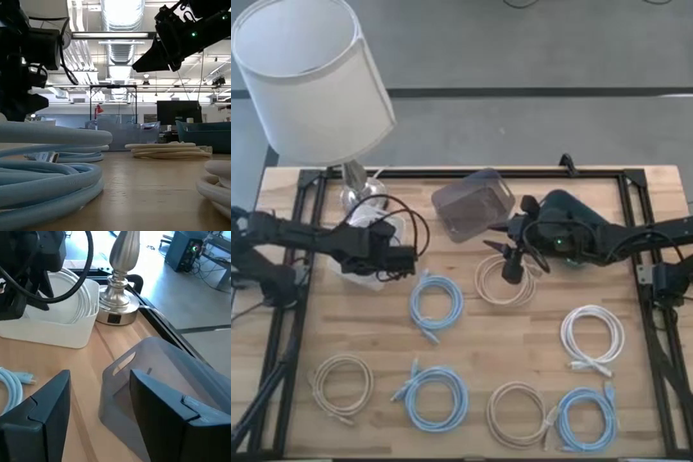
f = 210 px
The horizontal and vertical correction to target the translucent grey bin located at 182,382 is 140 mm to the right and 110 mm down.
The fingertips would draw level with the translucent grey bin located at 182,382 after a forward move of 186 mm.
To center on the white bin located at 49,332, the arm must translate left.
